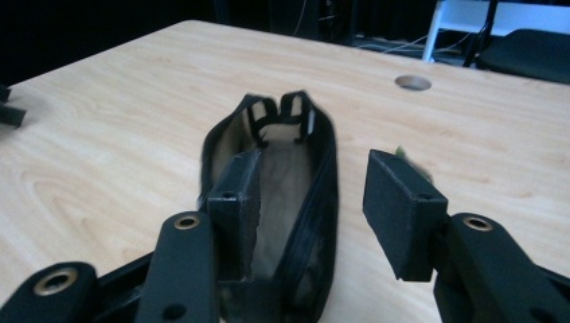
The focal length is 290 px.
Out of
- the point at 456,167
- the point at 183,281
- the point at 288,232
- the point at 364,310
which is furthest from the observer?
the point at 456,167

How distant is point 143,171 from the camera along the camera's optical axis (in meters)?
0.300

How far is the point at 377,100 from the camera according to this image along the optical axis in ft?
1.267

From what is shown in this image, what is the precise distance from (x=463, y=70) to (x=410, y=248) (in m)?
0.468

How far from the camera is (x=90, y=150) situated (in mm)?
331

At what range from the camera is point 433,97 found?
1.266ft

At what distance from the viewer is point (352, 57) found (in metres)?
0.495

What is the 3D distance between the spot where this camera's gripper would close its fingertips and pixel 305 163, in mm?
178

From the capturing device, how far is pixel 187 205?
0.862 ft

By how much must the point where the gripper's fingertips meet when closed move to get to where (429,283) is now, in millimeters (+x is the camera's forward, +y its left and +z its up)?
(88, -91, -78)

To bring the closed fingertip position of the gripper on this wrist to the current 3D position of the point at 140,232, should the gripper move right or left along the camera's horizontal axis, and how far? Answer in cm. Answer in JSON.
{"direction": "left", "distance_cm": 12.9}

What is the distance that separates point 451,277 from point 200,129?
323 millimetres

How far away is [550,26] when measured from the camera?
129.6 centimetres

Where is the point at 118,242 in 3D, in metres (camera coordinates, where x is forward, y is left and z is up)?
(0.236, 0.135, -0.066)

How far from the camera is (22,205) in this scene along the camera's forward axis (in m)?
0.272

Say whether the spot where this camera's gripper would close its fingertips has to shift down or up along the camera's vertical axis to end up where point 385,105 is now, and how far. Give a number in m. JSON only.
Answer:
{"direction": "up", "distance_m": 0.078}

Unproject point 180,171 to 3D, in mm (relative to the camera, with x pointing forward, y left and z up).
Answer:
(297, 105, -11)

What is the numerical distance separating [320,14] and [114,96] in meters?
1.777

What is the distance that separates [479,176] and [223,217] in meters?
0.284

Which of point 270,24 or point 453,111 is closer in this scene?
point 453,111

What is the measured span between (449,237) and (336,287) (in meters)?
0.151

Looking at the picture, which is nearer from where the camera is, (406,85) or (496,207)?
(496,207)

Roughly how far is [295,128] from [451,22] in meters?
1.700

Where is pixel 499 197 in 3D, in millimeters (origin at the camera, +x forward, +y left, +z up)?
(255, -189, -32)

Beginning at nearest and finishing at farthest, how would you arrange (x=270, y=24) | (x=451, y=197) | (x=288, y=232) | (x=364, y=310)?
(x=364, y=310), (x=288, y=232), (x=451, y=197), (x=270, y=24)

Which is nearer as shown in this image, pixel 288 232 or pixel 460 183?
pixel 288 232

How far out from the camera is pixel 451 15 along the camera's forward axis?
1.565m
